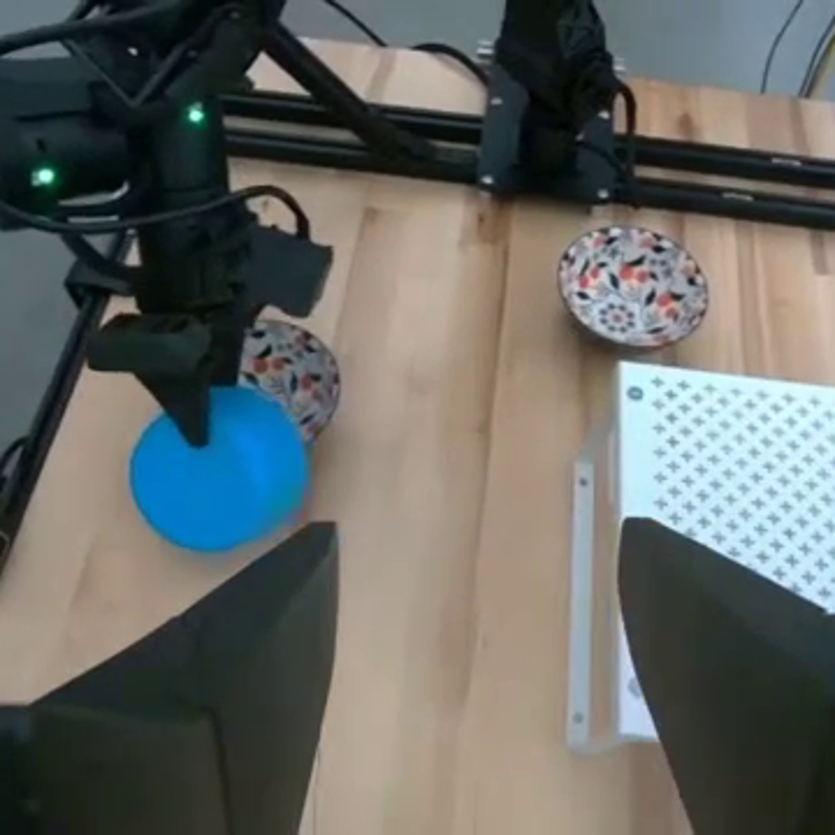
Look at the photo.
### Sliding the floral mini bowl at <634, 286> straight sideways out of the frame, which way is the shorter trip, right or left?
right

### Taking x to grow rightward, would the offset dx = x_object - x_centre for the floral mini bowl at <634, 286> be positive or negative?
positive

